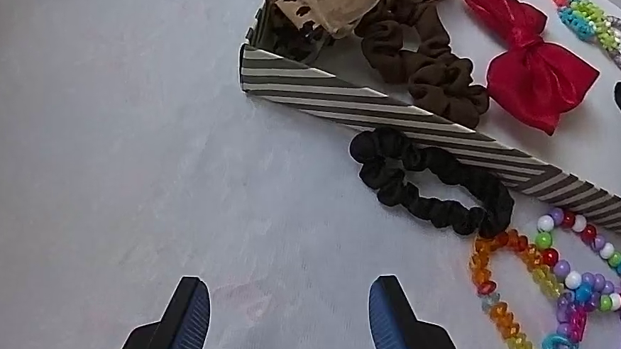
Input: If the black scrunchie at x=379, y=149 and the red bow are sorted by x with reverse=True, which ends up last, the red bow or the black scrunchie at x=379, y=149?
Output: The black scrunchie
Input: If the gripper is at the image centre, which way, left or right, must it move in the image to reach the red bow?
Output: Right
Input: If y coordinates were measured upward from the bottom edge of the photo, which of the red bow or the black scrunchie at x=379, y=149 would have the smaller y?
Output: The black scrunchie
